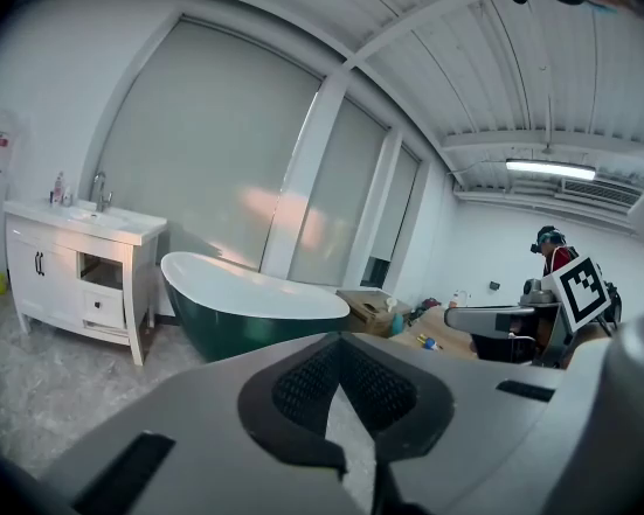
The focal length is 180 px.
The picture puts the point at (x=333, y=118) at a depth of 1.36 meters.
The point at (x=340, y=318) lies at roughly 1.15 meters from the camera.
A string stretched from the point at (x=340, y=318) to the point at (x=333, y=118) would measure 1.71 meters.
